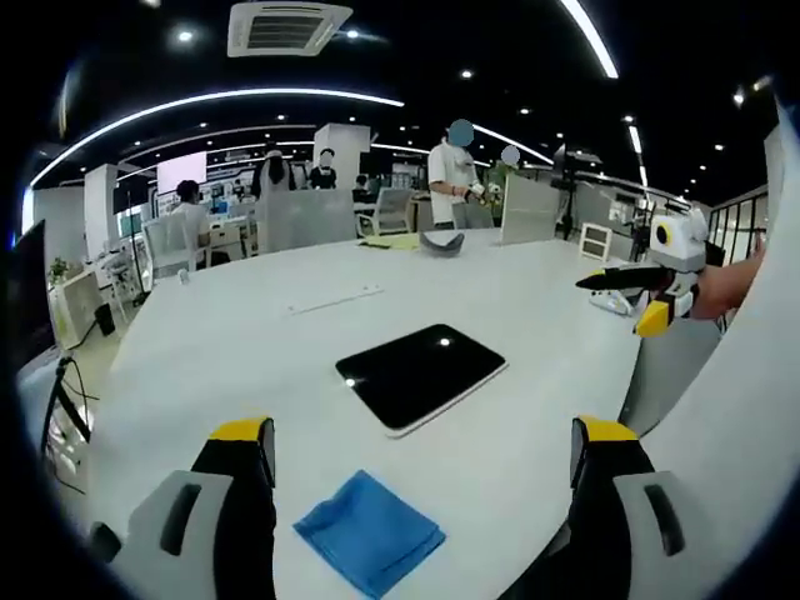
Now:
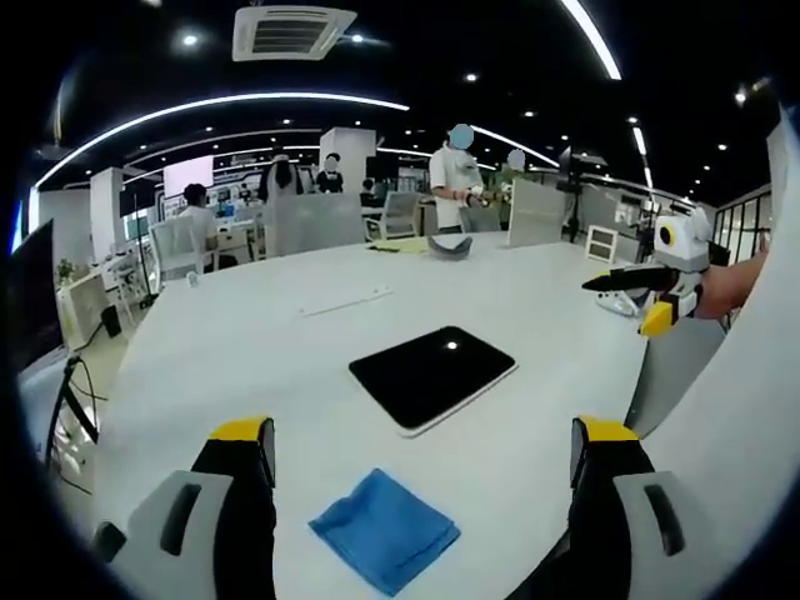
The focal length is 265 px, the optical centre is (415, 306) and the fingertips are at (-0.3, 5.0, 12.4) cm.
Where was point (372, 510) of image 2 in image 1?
[355, 513]
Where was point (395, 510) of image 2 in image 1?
[380, 513]
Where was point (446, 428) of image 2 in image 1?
[434, 428]
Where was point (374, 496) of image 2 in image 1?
[357, 499]
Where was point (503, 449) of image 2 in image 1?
[492, 450]
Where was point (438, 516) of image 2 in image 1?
[422, 520]
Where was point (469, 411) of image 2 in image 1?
[458, 411]
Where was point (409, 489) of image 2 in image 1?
[394, 491]
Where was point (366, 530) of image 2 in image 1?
[350, 534]
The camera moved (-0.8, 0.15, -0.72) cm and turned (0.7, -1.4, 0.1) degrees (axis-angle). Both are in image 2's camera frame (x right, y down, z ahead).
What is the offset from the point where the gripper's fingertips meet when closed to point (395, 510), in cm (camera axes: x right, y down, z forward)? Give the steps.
Match in image 1: (380, 513)
Lens distortion: too large to triangulate
Estimated depth ≈ 18.1 cm
Right of the camera ≈ -1.7 cm
Down from the camera ≈ 18.0 cm
From the fingertips = (right, down, depth) - fingertips = (-1.7, 18.0, 18.1) - (-0.3, 5.0, 12.4) = (-1.4, 13.0, 5.7) cm
Between the fingers? no
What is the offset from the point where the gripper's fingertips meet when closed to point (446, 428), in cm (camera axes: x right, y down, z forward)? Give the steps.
Match in image 1: (434, 428)
Lens distortion: small
Without the rotation = (434, 428) rotated by (-0.7, 1.4, -0.1) degrees = (441, 432)
Disparity in x = 441 - 446 = -5 px, too small to triangulate
Estimated depth ≈ 29.4 cm
Right of the camera ≈ 3.8 cm
Down from the camera ≈ 14.8 cm
From the fingertips = (right, down, depth) - fingertips = (3.8, 14.8, 29.4) - (-0.3, 5.0, 12.4) = (4.1, 9.8, 17.0) cm
Between the fingers? no
